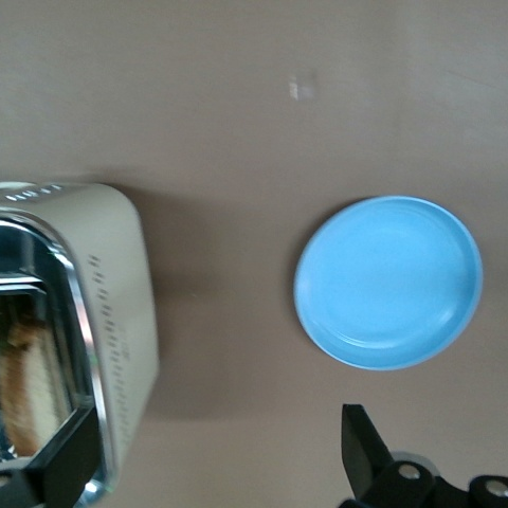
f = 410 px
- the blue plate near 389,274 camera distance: 0.452 m
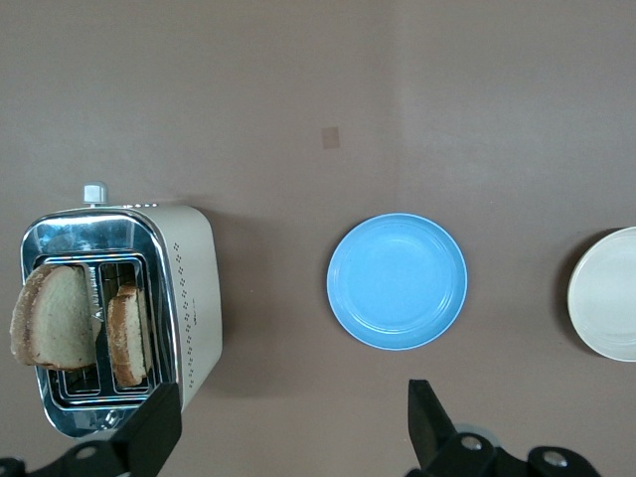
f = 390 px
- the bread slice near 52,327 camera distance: 0.365 m
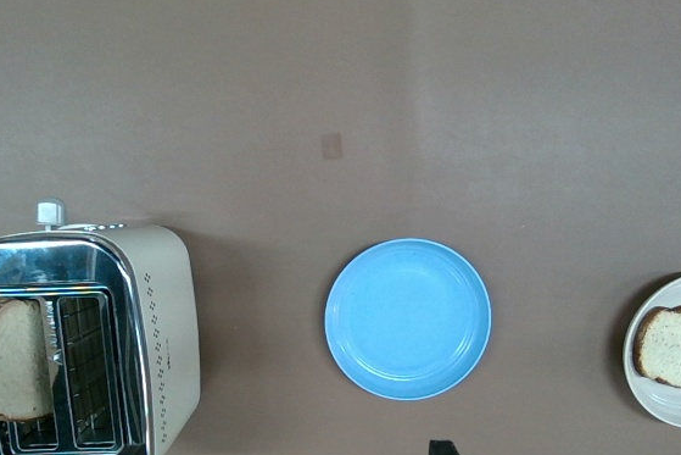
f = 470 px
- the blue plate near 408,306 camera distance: 0.578 m
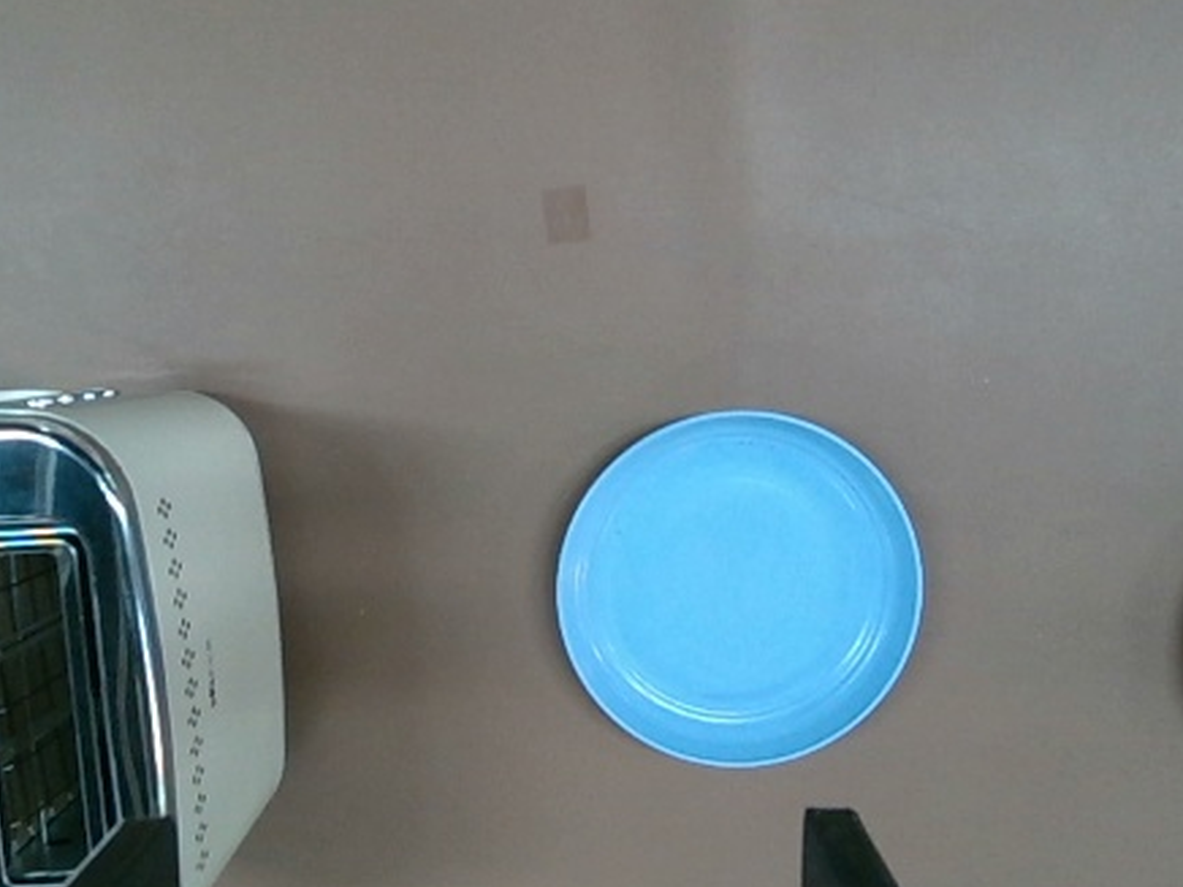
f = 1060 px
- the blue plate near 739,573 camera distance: 0.586 m
